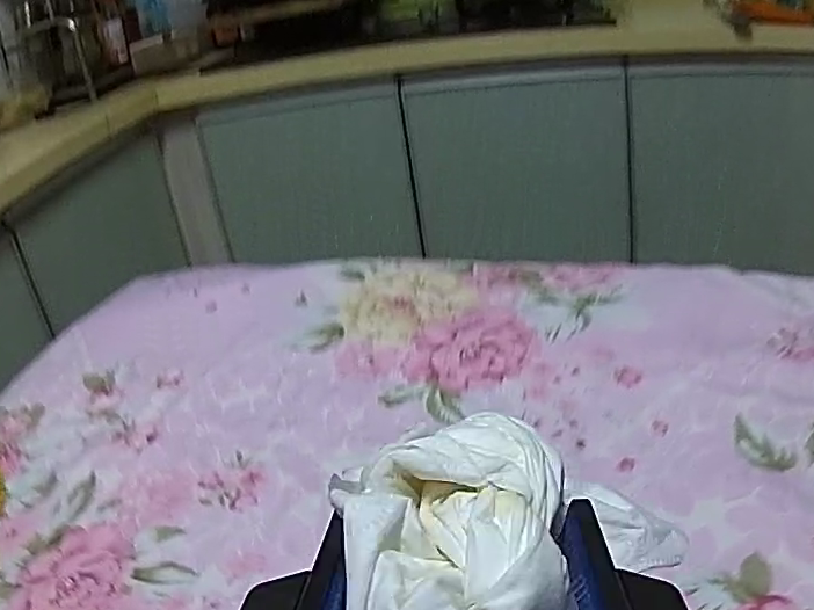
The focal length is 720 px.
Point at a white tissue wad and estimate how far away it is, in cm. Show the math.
Location: (447, 523)
Edge pixels: (347, 583), (566, 576)
Span in the image = √((566 - 347)² + (583 - 576)²) = 219 px
Physical span ≈ 3.2 cm
Depth = focal length · physical span / span in the image = 720 · 3.2 / 219 = 10.5 cm
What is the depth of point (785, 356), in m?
0.401
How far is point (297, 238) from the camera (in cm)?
123.7
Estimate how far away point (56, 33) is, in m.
1.152
